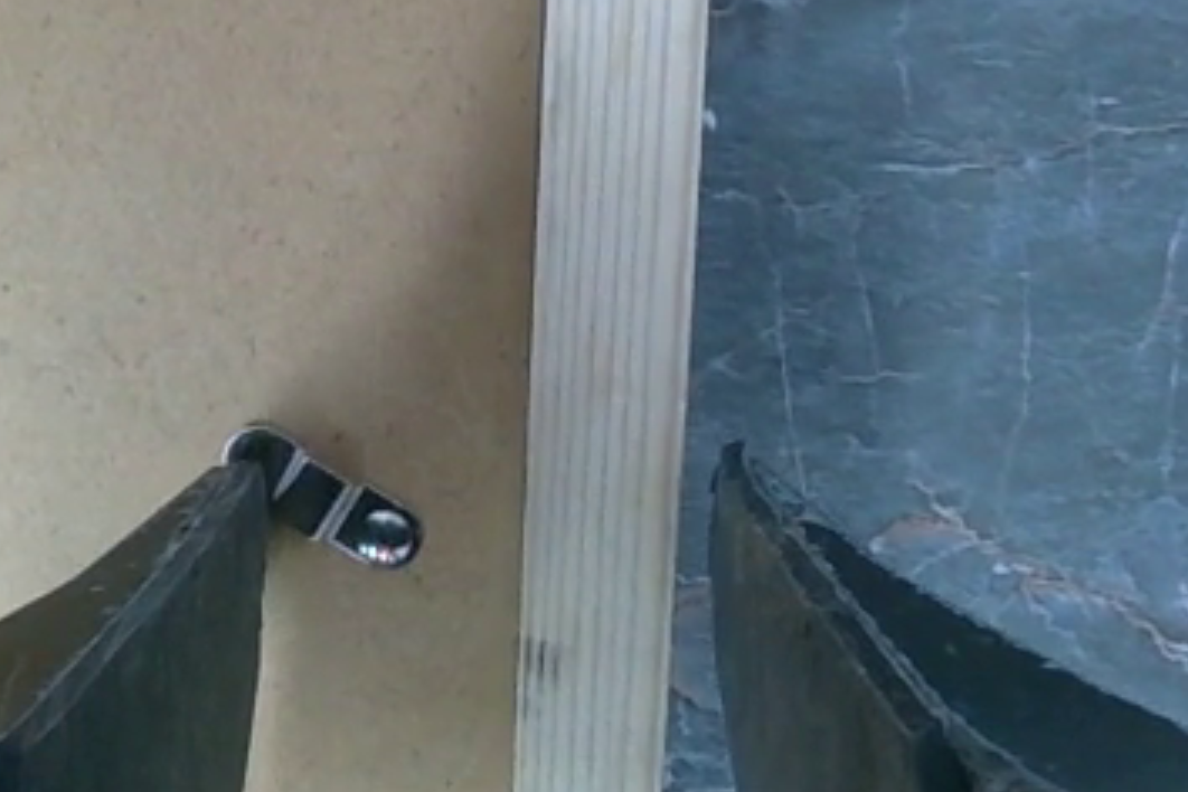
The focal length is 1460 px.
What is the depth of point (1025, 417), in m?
0.16
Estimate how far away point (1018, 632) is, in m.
0.16
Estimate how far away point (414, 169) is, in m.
0.15
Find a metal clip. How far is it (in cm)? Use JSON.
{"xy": [337, 515], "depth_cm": 15.7}
